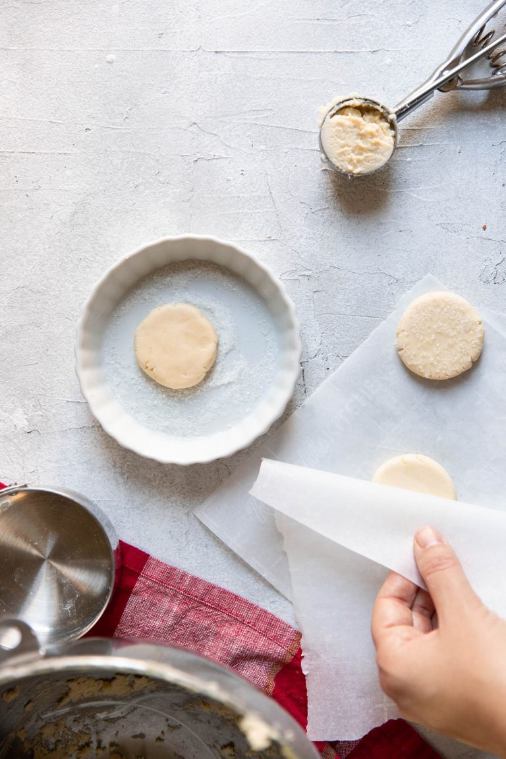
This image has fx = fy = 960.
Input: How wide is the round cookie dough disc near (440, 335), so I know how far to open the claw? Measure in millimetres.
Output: About 52 mm.
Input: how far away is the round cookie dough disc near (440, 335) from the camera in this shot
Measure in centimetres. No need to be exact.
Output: About 55 cm.
